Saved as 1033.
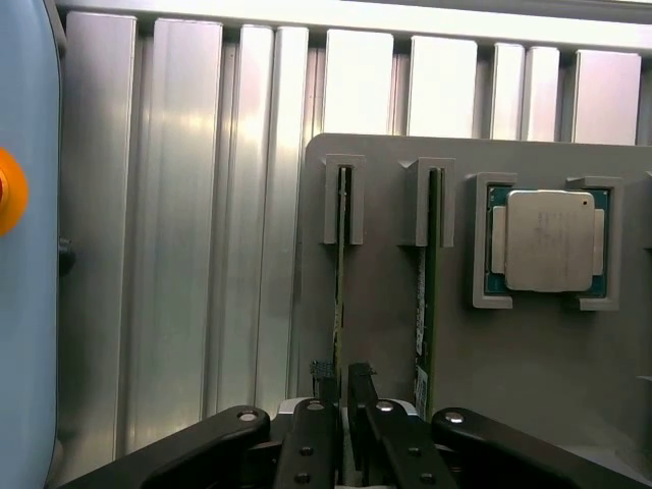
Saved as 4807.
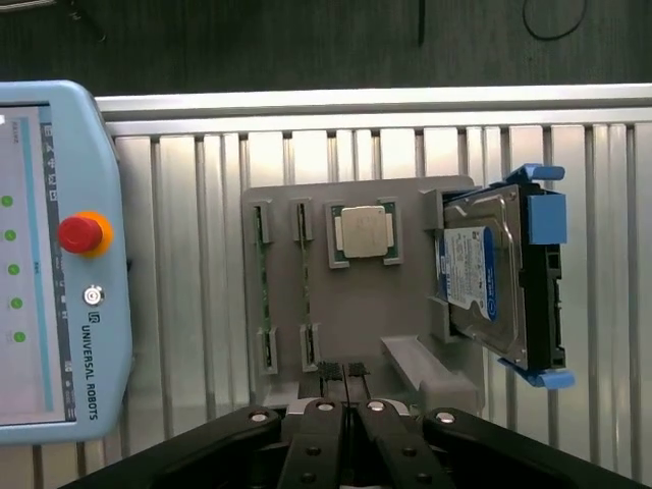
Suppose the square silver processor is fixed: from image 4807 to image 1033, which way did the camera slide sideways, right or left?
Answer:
left
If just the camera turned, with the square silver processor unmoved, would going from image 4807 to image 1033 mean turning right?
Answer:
no
